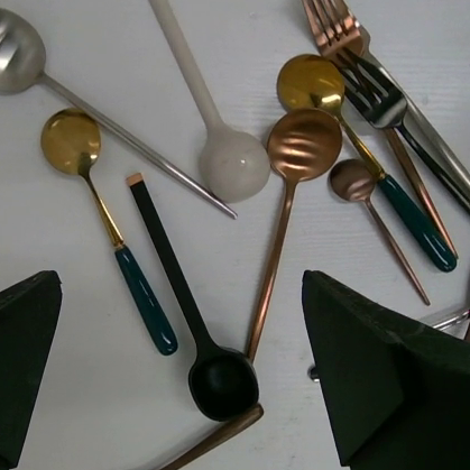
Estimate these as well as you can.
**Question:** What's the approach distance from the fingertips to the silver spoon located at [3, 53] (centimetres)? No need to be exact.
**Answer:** Approx. 18 centimetres.

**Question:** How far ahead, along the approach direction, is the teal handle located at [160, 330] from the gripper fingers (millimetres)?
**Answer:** Approx. 58 millimetres.

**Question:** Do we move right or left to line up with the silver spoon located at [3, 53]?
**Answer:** Left.

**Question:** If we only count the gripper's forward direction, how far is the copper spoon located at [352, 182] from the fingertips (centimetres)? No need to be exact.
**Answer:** Approx. 13 centimetres.

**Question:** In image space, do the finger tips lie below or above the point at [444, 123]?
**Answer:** Below.

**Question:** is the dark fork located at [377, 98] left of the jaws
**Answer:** Nope.

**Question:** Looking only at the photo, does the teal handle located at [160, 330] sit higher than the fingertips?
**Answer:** Nope.

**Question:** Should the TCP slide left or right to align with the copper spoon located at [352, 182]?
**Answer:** Right.

